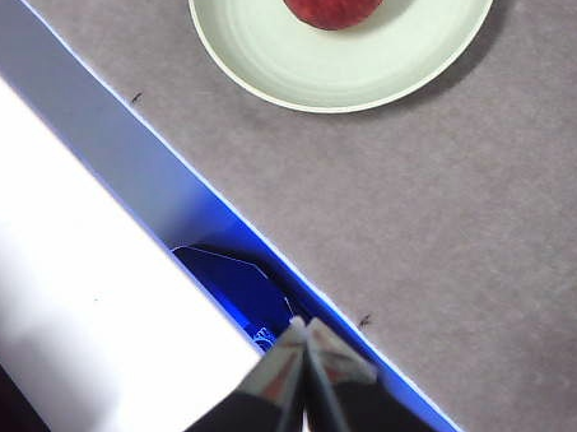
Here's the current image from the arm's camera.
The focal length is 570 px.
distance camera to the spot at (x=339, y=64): 15.1in
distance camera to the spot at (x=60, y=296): 15.1in
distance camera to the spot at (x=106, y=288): 14.9in
